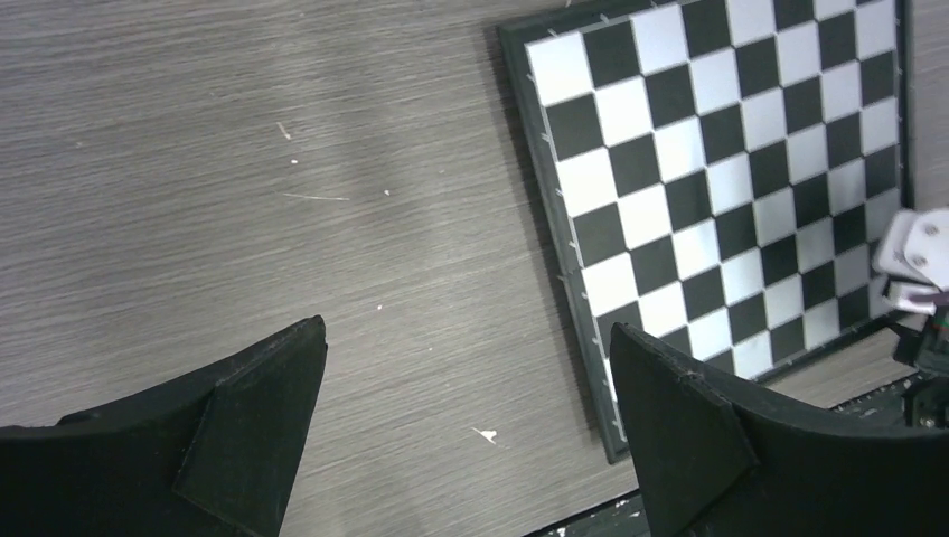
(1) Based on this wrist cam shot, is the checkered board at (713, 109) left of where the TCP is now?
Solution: no
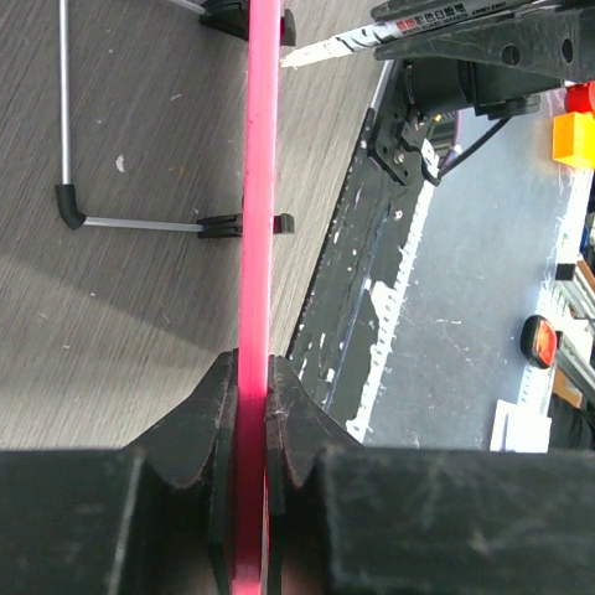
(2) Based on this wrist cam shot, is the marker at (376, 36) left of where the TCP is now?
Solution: no
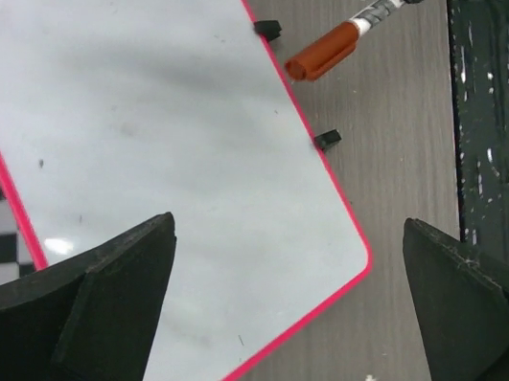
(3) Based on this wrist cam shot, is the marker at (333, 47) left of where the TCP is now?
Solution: no
